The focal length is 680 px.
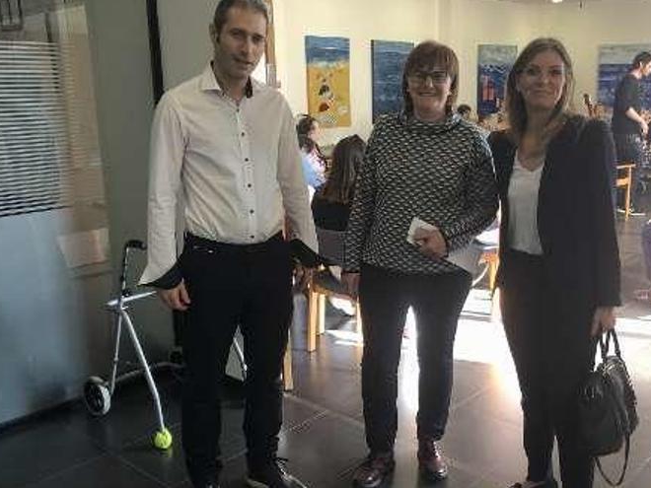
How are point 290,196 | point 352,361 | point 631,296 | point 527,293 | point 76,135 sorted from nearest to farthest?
point 527,293, point 290,196, point 76,135, point 352,361, point 631,296

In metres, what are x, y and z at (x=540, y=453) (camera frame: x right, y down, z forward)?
(0.65, 0.63, 2.03)

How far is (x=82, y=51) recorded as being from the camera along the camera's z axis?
9.30ft

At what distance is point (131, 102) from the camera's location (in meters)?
3.01

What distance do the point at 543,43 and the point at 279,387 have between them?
1302mm

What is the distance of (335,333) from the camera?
3860 mm

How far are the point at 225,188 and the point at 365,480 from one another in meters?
1.07

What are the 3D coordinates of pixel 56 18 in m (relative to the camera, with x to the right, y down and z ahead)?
(-1.05, -0.89, 2.75)

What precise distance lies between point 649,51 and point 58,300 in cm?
948

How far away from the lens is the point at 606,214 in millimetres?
1668

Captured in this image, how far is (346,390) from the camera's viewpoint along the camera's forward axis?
3068 millimetres

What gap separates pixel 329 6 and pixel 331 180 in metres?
4.87

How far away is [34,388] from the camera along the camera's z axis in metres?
2.90

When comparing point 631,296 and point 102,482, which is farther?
point 631,296

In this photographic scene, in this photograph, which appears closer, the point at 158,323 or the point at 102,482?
the point at 102,482

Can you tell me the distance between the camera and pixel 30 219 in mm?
2747

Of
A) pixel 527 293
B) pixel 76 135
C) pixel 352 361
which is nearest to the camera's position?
pixel 527 293

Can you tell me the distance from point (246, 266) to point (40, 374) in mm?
1414

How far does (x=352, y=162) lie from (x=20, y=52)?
142 centimetres

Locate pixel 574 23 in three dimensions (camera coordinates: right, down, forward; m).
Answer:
(3.91, -3.47, 10.50)

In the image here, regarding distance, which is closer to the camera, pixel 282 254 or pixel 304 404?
pixel 282 254

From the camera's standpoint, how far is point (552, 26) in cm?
1071

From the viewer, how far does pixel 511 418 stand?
108 inches
